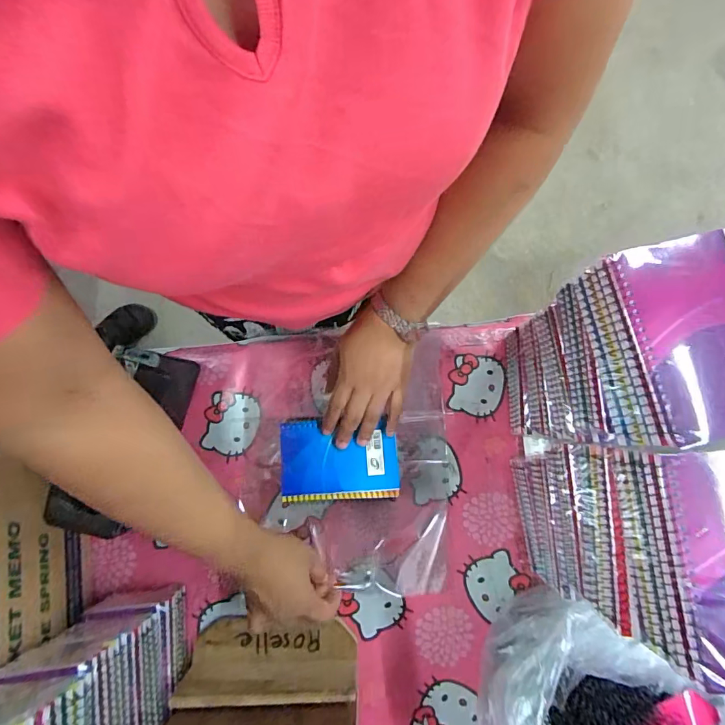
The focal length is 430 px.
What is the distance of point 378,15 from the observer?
167 millimetres

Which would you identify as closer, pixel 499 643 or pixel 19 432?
pixel 19 432

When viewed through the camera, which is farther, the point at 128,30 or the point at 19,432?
the point at 19,432

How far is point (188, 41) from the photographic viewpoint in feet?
0.524

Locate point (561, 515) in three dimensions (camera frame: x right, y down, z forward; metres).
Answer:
(0.188, 0.144, 0.406)

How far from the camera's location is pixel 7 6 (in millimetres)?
132

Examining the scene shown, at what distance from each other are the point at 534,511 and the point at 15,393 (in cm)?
48.0

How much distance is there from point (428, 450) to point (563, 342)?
0.223m

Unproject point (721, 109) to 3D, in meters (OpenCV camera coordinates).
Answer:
(1.240, -0.876, 1.441)

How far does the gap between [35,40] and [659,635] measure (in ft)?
1.426

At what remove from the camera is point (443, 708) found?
49.3 cm

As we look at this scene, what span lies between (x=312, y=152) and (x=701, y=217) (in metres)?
1.582

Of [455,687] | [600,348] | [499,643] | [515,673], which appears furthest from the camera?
[455,687]

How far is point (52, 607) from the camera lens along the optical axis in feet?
1.464

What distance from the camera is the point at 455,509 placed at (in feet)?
1.742

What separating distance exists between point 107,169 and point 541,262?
1.294 m

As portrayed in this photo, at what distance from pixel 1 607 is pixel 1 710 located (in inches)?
3.08

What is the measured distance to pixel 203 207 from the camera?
19.9 cm

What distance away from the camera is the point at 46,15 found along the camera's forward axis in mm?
138

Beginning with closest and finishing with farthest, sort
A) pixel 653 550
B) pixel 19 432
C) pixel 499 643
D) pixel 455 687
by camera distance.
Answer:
1. pixel 19 432
2. pixel 653 550
3. pixel 499 643
4. pixel 455 687

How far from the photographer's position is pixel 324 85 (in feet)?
0.591

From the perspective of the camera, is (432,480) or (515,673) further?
(432,480)

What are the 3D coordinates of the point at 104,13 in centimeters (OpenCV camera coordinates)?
(-8.8, -12.0, 14.5)
